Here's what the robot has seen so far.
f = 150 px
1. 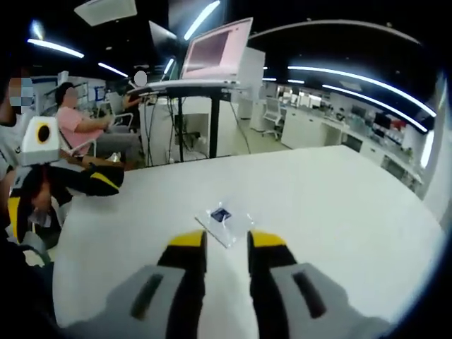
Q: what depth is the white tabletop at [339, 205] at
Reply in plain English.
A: In this image, the depth of the white tabletop at [339, 205] is roughly 0.227 m.
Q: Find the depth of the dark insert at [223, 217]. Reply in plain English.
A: The distance from the camera to the dark insert at [223, 217] is 0.197 m.
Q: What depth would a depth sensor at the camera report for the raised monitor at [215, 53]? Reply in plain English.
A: The raised monitor at [215, 53] is at a depth of 0.394 m.
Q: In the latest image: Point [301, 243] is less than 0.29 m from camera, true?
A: yes
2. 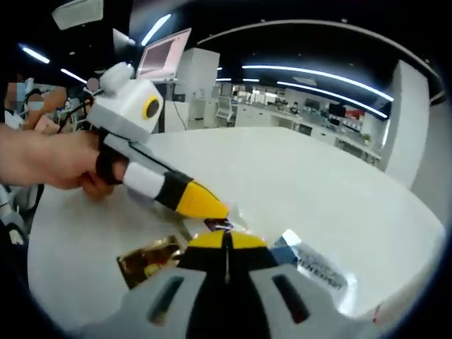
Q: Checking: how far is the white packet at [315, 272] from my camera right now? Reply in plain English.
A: Measured from the camera, the white packet at [315, 272] is 0.095 m away.
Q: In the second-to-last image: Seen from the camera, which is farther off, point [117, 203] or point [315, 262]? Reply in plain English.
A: Comparing point [117, 203] with point [315, 262], the object at greater depth is point [117, 203].
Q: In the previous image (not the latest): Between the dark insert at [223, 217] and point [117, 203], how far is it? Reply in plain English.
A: The straight-line distance between point [117, 203] and the dark insert at [223, 217] is 0.171 m.
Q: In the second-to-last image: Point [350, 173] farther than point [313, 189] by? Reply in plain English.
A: From the camera, point [350, 173] is more distant than point [313, 189] by 0.089 m.
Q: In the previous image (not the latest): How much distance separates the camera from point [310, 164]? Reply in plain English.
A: Looking through the camera, point [310, 164] is about 0.382 m away.
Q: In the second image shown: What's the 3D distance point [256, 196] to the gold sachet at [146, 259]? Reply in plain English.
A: The actual distance between point [256, 196] and the gold sachet at [146, 259] is close to 0.167 m.
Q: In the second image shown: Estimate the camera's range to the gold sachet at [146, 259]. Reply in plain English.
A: The distance from the camera to the gold sachet at [146, 259] is 0.099 m.
